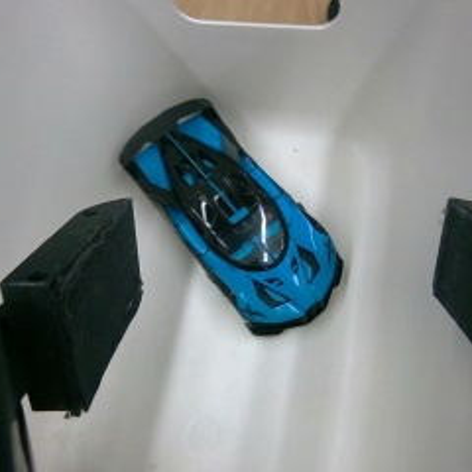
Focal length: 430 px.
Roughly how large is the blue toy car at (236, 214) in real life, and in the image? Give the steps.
Real size ≈ 15.0 cm
Opposite edges: (160, 116), (315, 316)
Size in pixels = sqrt((315 - 160)^2 + (316 - 116)^2) = 253 px
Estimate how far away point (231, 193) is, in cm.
23.9
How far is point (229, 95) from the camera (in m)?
0.268
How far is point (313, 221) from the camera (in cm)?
23.6
